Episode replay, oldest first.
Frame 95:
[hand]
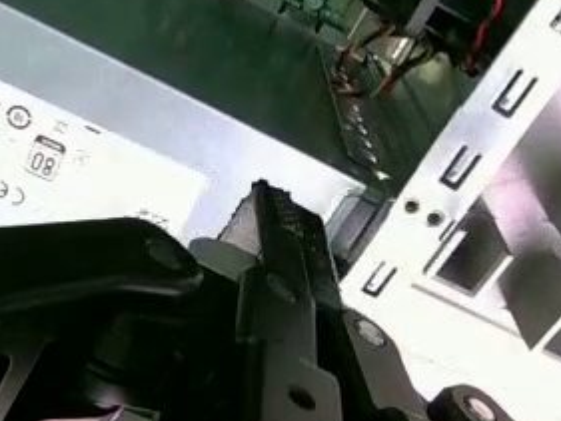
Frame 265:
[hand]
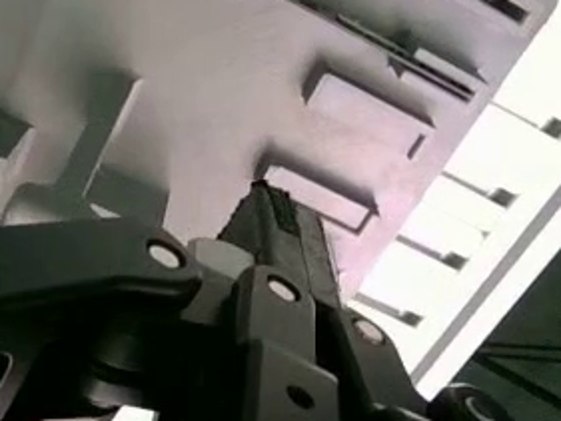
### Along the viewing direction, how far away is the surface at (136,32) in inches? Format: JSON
{"value_in": 13.5}

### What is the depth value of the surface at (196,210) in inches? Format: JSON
{"value_in": 15.0}

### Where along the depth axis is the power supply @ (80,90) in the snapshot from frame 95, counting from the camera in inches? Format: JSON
{"value_in": 8.1}

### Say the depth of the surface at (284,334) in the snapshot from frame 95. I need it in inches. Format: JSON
{"value_in": 4.3}

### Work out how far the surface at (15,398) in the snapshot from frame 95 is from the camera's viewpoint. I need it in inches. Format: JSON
{"value_in": 3.9}

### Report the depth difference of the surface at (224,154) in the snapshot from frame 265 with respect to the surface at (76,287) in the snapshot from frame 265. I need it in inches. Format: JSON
{"value_in": 10.6}

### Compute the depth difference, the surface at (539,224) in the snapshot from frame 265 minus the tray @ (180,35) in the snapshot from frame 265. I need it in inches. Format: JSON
{"value_in": 2.2}

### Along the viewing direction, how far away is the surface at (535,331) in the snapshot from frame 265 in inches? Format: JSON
{"value_in": 55.0}

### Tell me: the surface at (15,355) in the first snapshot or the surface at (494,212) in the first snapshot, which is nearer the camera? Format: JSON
{"value": "surface at (15,355) in the first snapshot"}

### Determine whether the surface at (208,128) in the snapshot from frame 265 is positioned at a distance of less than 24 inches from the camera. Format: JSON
{"value": true}

